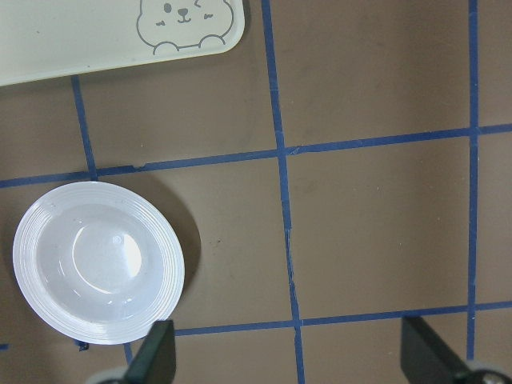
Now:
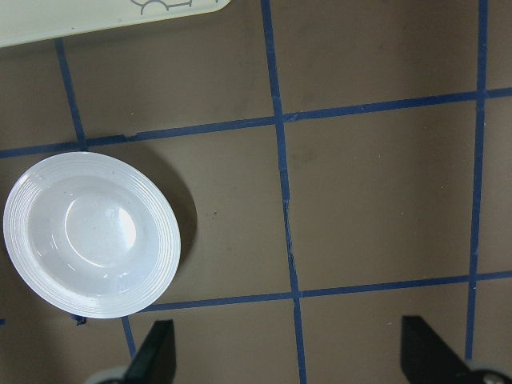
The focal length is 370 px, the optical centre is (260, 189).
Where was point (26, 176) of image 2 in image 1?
[38, 203]
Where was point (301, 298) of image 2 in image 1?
[302, 327]
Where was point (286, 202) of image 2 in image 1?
[288, 231]
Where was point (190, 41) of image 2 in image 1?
[198, 79]
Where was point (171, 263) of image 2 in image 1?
[175, 289]
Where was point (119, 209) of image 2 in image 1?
[126, 236]
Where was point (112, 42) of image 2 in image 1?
[125, 78]
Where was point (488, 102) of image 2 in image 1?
[481, 138]
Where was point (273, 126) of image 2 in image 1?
[275, 159]
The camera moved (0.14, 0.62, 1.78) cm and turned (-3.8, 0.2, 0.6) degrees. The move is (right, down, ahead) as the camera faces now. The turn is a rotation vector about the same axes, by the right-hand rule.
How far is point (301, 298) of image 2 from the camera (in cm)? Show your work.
In image 1: (302, 327)
Lens distortion: small
Without the rotation = (302, 327) rotated by (3.8, -0.2, -0.6) degrees = (301, 299)
Disparity in y = 299 - 298 = 1 px, too small to triangulate
Depth: about 51.1 cm
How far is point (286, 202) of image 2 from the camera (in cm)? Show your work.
In image 1: (288, 231)
Lens distortion: small
Without the rotation = (288, 231) rotated by (3.8, -0.2, -0.6) degrees = (287, 206)
Disparity in y = 206 - 202 = 4 px, too small to triangulate
Depth: about 47.4 cm
